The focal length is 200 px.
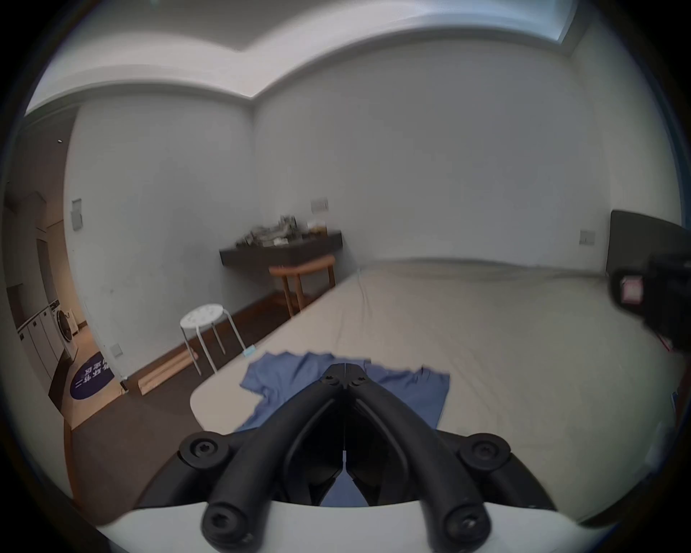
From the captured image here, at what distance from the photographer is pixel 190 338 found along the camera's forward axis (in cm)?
137.8

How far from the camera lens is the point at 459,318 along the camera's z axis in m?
0.693

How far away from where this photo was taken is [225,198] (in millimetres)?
1634

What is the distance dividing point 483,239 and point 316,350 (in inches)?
50.70

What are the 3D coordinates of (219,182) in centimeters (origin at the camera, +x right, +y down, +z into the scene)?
(-118.7, -89.1, 155.5)

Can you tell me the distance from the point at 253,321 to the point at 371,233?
140.5 centimetres

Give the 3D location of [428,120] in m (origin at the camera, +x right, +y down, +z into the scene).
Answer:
(0.578, -1.101, 1.078)

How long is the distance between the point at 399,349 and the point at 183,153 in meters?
2.102

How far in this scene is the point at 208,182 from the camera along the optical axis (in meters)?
1.458

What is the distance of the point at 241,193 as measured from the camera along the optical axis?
1.785 m

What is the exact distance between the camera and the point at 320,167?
5.186 feet

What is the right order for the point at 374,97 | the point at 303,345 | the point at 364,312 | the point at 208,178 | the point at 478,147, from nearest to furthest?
the point at 303,345 → the point at 364,312 → the point at 478,147 → the point at 374,97 → the point at 208,178

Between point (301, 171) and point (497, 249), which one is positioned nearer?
point (497, 249)

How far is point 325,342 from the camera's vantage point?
2.185 feet

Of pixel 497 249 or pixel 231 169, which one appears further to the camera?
pixel 231 169

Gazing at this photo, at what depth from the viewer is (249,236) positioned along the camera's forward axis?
155.2 cm

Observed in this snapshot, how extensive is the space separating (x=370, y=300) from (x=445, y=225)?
83.2 cm

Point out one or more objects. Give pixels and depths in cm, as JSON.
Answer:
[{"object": "shirt", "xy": [407, 390], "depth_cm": 41.2}]
